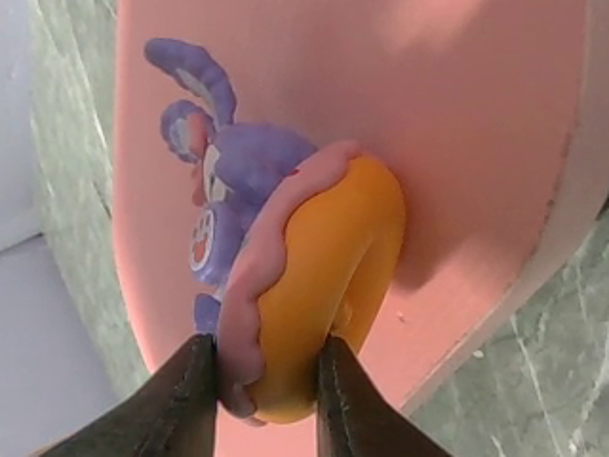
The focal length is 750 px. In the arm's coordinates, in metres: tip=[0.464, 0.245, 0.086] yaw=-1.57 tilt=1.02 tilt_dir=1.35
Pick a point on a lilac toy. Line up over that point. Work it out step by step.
Lilac toy: pixel (244, 160)
Spot straight below the gripper: (373, 308)
Gap right in the image ≈ -0.028 m
Gap up in the image ≈ 0.027 m
Image right, in the arm's axes = (cos(yaw), sin(yaw)) = (cos(-1.57), sin(-1.57)) = (0.001, -1.000)
Image up, in the arm's axes = (-sin(yaw), cos(yaw)) = (1.000, 0.001)
Move = gap right × image right + gap up × image up = -0.028 × (0.001, -1.000) + 0.027 × (1.000, 0.001) = (0.027, 0.028) m
New position = tip + move = (0.464, 0.245) + (0.027, 0.028) = (0.491, 0.273) m
Distance to move = √(0.027² + 0.028²) = 0.039 m
Already lined up (within 0.02 m)? 0.039 ≥ 0.02, so no
